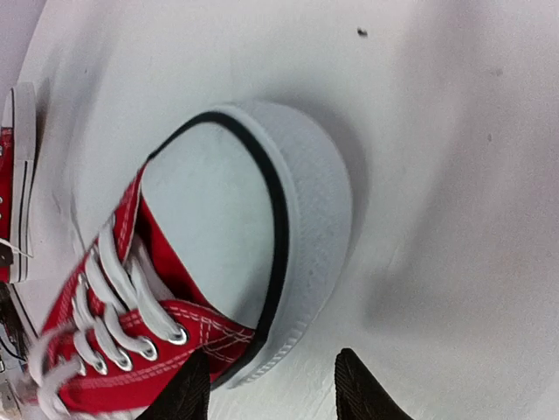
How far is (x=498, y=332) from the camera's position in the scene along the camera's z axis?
3.05 inches

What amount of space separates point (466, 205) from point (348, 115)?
0.05 metres

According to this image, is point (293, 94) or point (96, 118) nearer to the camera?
point (293, 94)

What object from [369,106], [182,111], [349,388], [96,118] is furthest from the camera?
[96,118]

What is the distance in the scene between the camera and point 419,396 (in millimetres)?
90

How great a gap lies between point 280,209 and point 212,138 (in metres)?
0.03

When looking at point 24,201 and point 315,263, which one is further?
point 24,201

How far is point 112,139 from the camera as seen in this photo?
17.6 centimetres

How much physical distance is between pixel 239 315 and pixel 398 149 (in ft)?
0.24

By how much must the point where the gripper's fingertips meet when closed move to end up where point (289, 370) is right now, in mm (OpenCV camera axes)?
(5, 17, 22)

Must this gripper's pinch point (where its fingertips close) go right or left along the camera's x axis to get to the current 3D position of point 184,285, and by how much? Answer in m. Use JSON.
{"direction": "left", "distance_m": 0.030}

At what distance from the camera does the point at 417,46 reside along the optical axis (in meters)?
0.09

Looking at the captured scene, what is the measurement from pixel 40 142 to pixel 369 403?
36.1cm

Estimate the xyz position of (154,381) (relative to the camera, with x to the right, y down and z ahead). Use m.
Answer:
(-0.045, 0.064, 0.095)

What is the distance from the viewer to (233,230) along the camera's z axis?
0.09 metres

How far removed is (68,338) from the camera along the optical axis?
0.11 meters

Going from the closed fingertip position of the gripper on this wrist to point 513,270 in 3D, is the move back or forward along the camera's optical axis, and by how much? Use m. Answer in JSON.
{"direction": "back", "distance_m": 0.018}

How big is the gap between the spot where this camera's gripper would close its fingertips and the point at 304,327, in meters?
0.01

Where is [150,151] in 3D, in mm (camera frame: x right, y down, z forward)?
(-68, -32, 155)

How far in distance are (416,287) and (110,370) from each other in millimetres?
123

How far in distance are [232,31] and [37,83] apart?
1.104 feet

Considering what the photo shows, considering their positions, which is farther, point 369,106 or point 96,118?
point 96,118

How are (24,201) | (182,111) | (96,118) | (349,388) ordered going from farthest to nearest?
1. (24,201)
2. (96,118)
3. (182,111)
4. (349,388)

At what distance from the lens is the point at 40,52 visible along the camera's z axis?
0.962 feet

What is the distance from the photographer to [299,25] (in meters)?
0.11

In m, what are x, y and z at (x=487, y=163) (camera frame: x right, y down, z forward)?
(0.070, -0.015, 0.080)

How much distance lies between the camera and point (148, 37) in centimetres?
16.1
